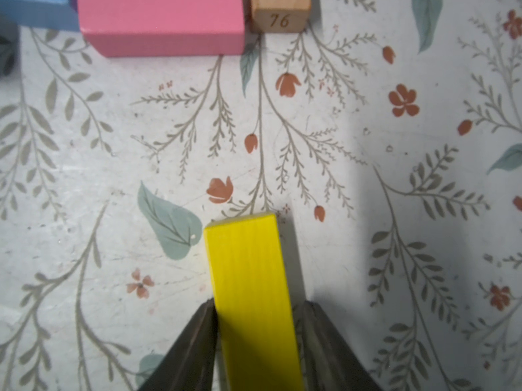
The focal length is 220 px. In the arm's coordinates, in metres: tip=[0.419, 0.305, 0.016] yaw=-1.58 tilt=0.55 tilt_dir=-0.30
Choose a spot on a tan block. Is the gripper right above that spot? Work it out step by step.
Tan block: at (279, 9)
Going straight down, the gripper lands at: (263, 315)
Error right in the picture ≈ 0.005 m
Error up in the picture ≈ 0.120 m
Picture right, in the arm's axes = (cos(yaw), sin(yaw)) = (cos(-1.58), sin(-1.58)) = (-0.009, -1.000)
Picture up, in the arm's axes = (-sin(yaw), cos(yaw)) = (1.000, -0.009)
Move = error right * picture right + error up * picture up = 0.005 * (-0.009, -1.000) + 0.120 * (1.000, -0.009) = (0.120, -0.006) m
Goal = tip + move = (0.419, 0.305) + (0.120, -0.006) = (0.539, 0.299) m
Length of the move = sqrt(0.120^2 + (-0.006)^2) = 0.120 m
Lined up (within 0.02 m)? 0.120 >= 0.02, so no
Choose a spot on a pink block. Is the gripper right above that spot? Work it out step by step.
Pink block: at (135, 24)
Going straight down, the gripper lands at: (263, 315)
Error right in the picture ≈ -0.051 m
Error up in the picture ≈ 0.107 m
Picture right, in the arm's axes = (cos(yaw), sin(yaw)) = (cos(-1.58), sin(-1.58)) = (-0.009, -1.000)
Picture up, in the arm's axes = (-sin(yaw), cos(yaw)) = (1.000, -0.009)
Move = error right * picture right + error up * picture up = -0.051 * (-0.009, -1.000) + 0.107 * (1.000, -0.009) = (0.107, 0.050) m
Goal = tip + move = (0.419, 0.305) + (0.107, 0.050) = (0.526, 0.355) m
Length of the move = sqrt(0.107^2 + 0.050^2) = 0.118 m
Lined up (within 0.02 m)? 0.118 >= 0.02, so no
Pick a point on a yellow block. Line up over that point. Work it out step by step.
Yellow block: at (242, 242)
Going straight down, the gripper lands at: (263, 315)
Error right in the picture ≈ -0.010 m
Error up in the picture ≈ 0.030 m
Picture right, in the arm's axes = (cos(yaw), sin(yaw)) = (cos(-1.58), sin(-1.58)) = (-0.009, -1.000)
Picture up, in the arm's axes = (-sin(yaw), cos(yaw)) = (1.000, -0.009)
Move = error right * picture right + error up * picture up = -0.010 * (-0.009, -1.000) + 0.030 * (1.000, -0.009) = (0.030, 0.010) m
Goal = tip + move = (0.419, 0.305) + (0.030, 0.010) = (0.449, 0.315) m
Length of the move = sqrt(0.030^2 + 0.010^2) = 0.032 m
Already lined up (within 0.02 m)? 0.032 >= 0.02, so no
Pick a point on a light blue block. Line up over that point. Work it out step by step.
Light blue block: at (35, 9)
Going straight down, the gripper lands at: (263, 315)
Error right in the picture ≈ -0.088 m
Error up in the picture ≈ 0.111 m
Picture right, in the arm's axes = (cos(yaw), sin(yaw)) = (cos(-1.58), sin(-1.58)) = (-0.009, -1.000)
Picture up, in the arm's axes = (-sin(yaw), cos(yaw)) = (1.000, -0.009)
Move = error right * picture right + error up * picture up = -0.088 * (-0.009, -1.000) + 0.111 * (1.000, -0.009) = (0.112, 0.087) m
Goal = tip + move = (0.419, 0.305) + (0.112, 0.087) = (0.531, 0.392) m
Length of the move = sqrt(0.112^2 + 0.087^2) = 0.142 m
Already lined up (within 0.02 m)? 0.142 >= 0.02, so no
